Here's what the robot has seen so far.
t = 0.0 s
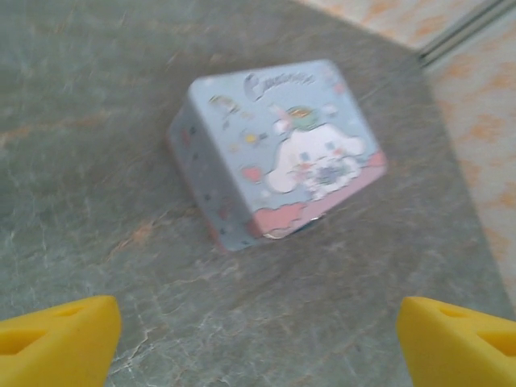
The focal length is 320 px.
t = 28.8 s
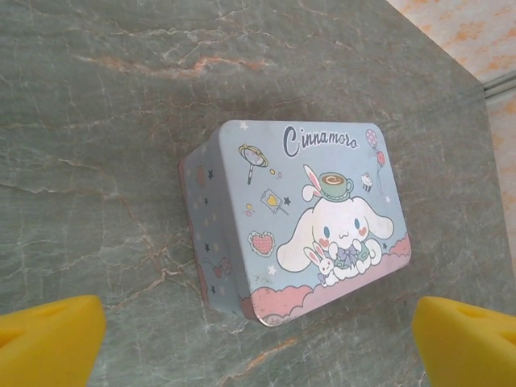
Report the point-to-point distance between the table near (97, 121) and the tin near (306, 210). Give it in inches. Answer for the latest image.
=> 6.3
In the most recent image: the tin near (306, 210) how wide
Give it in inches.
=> 5.0
